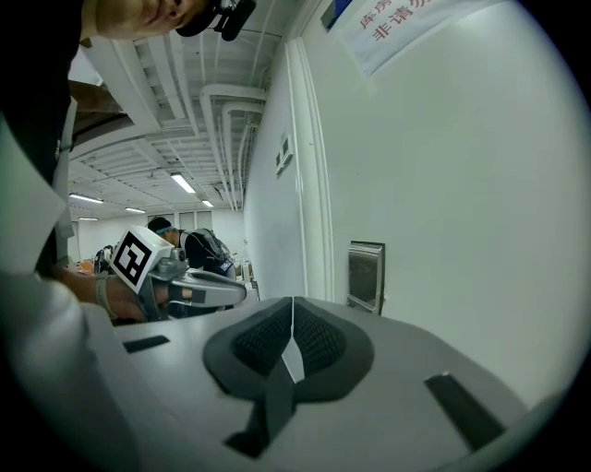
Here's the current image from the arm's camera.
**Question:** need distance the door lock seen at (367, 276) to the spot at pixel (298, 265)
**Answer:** 0.308 m

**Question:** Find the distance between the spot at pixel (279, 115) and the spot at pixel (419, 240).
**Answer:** 0.777 m

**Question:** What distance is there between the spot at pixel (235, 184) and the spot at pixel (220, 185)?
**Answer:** 0.434 m

